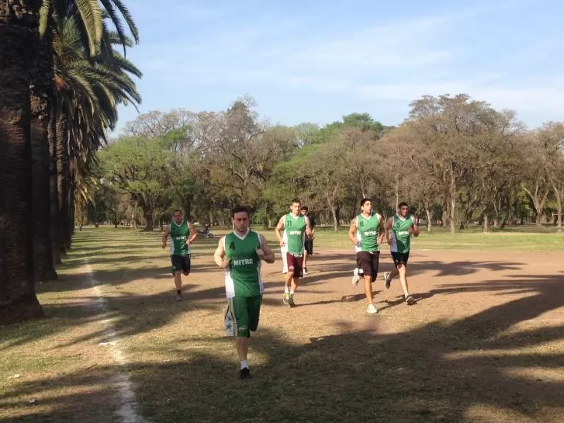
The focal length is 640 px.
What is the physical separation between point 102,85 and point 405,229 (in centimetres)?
2106

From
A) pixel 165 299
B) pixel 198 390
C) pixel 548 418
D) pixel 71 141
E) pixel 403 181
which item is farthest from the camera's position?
pixel 403 181

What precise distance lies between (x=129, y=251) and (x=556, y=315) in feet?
85.3

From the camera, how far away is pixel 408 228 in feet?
37.0

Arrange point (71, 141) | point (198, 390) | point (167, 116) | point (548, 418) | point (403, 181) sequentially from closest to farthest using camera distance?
point (548, 418) < point (198, 390) < point (71, 141) < point (403, 181) < point (167, 116)

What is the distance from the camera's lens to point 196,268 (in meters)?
20.7

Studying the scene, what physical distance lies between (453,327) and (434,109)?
51594 millimetres

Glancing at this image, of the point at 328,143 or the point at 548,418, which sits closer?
the point at 548,418

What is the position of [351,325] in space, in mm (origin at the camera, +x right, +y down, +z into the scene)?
(981, 1619, 8985)

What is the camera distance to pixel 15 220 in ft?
34.4

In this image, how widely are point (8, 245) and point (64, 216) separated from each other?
2447 cm

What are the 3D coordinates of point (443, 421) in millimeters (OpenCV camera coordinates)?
(1191, 1546, 4646)

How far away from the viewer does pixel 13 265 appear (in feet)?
34.2

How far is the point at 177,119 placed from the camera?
72872 millimetres

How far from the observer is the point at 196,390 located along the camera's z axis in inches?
227

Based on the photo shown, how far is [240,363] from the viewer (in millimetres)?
6685

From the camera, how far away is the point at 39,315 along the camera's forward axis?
1066cm

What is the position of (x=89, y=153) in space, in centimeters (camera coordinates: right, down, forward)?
(-1293, -391, 4323)

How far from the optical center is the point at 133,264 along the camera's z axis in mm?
23012

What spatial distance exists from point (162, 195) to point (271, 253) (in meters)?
63.6

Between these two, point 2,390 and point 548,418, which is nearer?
point 548,418

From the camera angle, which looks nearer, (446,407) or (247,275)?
(446,407)

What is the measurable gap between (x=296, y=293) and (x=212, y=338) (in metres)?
5.02
